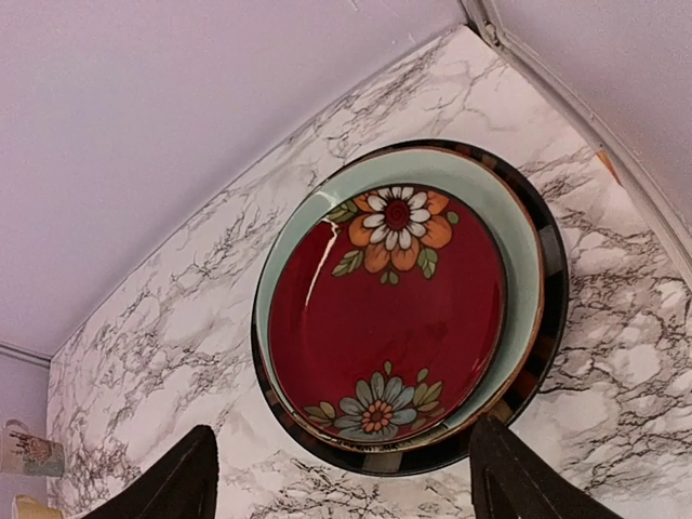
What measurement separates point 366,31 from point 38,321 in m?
0.862

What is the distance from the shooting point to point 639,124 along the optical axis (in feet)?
0.613

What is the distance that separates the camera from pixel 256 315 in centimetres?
27.1

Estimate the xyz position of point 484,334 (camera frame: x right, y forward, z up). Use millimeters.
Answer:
(73, 172, -38)

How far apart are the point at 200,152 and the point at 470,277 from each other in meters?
0.378

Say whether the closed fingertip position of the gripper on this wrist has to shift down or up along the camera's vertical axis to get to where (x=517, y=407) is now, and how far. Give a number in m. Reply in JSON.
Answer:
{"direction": "down", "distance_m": 0.020}

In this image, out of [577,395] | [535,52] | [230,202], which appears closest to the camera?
[577,395]

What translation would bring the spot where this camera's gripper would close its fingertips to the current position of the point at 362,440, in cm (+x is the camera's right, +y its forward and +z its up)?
(1.3, 9.2, -4.7)

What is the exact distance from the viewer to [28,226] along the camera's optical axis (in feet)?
1.463

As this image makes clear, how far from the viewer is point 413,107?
325 millimetres

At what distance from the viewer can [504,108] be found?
10.52 inches

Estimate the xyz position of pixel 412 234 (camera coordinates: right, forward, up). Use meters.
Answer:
(0.046, 0.226, 0.014)

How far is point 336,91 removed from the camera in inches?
15.84

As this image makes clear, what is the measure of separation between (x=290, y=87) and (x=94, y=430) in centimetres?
59.4

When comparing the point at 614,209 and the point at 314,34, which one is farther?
the point at 314,34

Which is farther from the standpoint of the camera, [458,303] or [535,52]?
[535,52]

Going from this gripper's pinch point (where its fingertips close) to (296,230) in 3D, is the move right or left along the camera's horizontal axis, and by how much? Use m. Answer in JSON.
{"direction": "left", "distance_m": 0.032}

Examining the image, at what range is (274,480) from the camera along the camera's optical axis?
10.31 inches

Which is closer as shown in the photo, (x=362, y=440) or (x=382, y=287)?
(x=362, y=440)

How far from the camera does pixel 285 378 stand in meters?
0.231

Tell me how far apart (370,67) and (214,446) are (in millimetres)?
403

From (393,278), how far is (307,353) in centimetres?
7.3

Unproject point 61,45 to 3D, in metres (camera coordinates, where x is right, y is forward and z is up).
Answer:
(-0.290, 0.272, 0.221)

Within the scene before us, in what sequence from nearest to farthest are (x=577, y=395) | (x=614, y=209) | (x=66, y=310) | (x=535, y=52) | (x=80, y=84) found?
1. (x=577, y=395)
2. (x=614, y=209)
3. (x=535, y=52)
4. (x=80, y=84)
5. (x=66, y=310)

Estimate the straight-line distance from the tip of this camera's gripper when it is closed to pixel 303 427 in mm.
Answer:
135

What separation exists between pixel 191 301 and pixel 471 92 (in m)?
0.371

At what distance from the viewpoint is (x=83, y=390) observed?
546 mm
